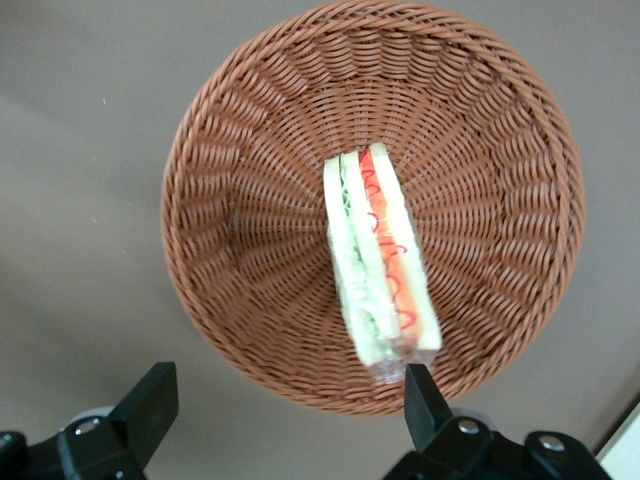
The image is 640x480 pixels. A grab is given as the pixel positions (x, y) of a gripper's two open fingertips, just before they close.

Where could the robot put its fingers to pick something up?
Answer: [[321, 270], [435, 241]]

